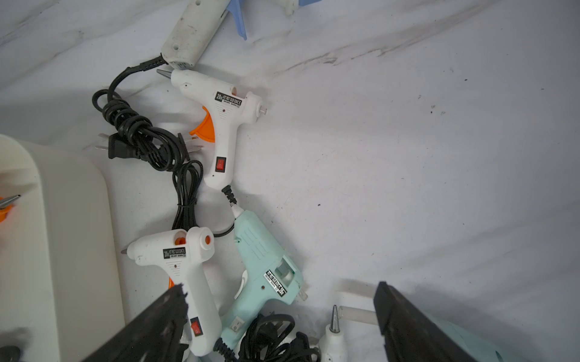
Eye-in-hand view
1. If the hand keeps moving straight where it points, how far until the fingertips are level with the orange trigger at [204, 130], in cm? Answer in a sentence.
In the gripper's forward direction, the gap from the tips to the orange trigger at [204, 130] measures 16.5 centimetres.
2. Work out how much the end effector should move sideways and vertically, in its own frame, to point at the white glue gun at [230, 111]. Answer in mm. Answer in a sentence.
The alignment correction needed for the white glue gun at [230, 111] in the tool frame is 58 millimetres to the left and 53 millimetres up.
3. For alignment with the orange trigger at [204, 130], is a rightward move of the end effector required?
No.
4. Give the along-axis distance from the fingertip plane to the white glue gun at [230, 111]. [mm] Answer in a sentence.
Along the gripper's pointing direction, the white glue gun at [230, 111] lies ahead of the fingertips by 164 millimetres.
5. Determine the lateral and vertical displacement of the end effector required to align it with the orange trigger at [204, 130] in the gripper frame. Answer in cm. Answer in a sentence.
Aligning the claw with the orange trigger at [204, 130] in the gripper frame takes 9.0 centimetres to the left and 3.4 centimetres up.
